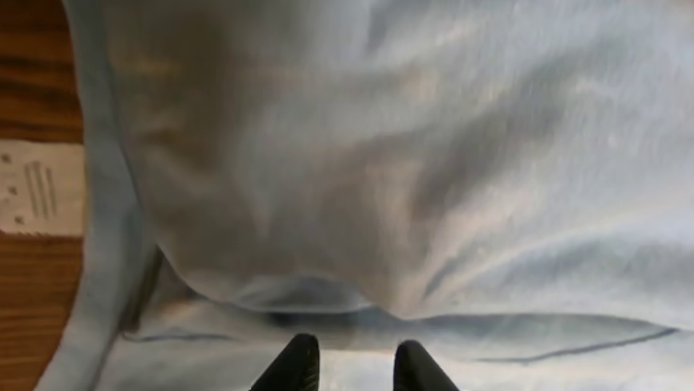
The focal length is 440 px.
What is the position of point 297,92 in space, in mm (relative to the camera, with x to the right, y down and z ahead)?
(-13, -26, 112)

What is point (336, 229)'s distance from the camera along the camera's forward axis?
130 millimetres

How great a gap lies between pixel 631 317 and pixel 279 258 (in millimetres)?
126

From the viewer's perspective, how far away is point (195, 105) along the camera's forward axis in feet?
0.366

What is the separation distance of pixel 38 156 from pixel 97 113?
0.020 metres

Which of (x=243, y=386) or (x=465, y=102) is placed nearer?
(x=465, y=102)

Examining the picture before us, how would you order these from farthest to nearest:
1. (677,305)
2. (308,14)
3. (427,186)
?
1. (677,305)
2. (427,186)
3. (308,14)

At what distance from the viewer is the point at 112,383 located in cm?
14.8

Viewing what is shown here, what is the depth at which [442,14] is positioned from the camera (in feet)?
0.354

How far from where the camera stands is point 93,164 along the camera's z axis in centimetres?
11.6

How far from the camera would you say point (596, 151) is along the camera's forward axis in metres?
0.118

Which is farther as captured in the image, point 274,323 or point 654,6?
point 274,323

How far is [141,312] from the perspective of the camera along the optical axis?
13.5 centimetres

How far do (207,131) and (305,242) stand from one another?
4.2 cm

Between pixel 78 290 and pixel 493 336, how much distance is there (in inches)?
5.31

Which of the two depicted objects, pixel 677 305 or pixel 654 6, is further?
pixel 677 305

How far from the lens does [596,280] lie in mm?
140

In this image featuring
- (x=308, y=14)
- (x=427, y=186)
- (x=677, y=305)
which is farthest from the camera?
(x=677, y=305)

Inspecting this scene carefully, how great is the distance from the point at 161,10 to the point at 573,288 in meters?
0.143

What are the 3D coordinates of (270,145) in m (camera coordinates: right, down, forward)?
(-0.020, -0.013, 0.117)

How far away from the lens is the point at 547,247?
0.133 metres

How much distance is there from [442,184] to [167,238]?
81 millimetres

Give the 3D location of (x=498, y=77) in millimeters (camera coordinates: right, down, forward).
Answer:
(41, -32, 116)
